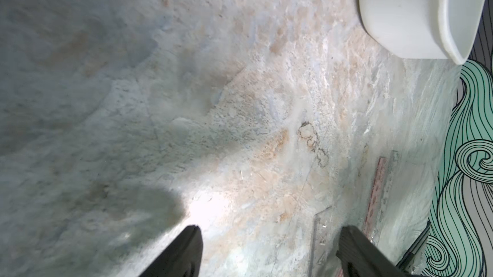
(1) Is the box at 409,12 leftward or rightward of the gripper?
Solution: Right.
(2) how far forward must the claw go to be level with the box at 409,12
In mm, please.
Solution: 102 mm.
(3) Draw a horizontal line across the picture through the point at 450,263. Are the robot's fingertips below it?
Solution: No.
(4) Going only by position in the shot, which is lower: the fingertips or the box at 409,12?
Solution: The fingertips.
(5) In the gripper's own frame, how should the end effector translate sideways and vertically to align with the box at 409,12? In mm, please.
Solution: Right by 105 mm, up by 95 mm.
